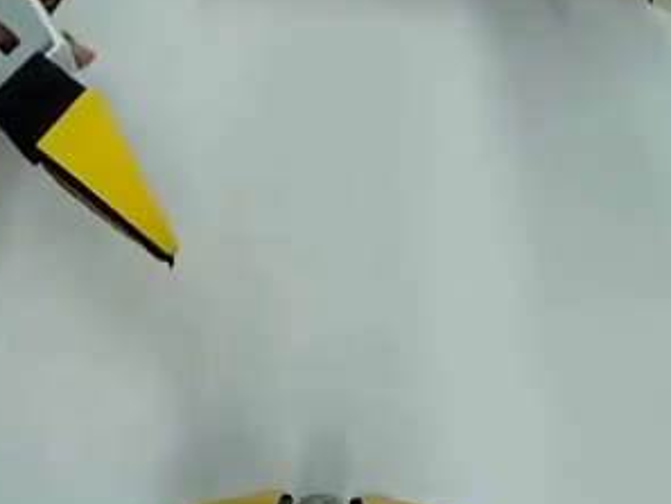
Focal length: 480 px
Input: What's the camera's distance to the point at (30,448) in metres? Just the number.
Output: 0.14
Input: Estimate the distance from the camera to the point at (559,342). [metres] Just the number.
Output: 0.17
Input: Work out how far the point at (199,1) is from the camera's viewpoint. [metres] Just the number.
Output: 0.26
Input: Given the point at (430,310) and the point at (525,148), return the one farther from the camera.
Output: point at (525,148)
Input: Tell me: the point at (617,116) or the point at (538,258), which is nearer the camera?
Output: point at (538,258)
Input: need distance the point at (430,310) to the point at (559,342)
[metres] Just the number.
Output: 0.06
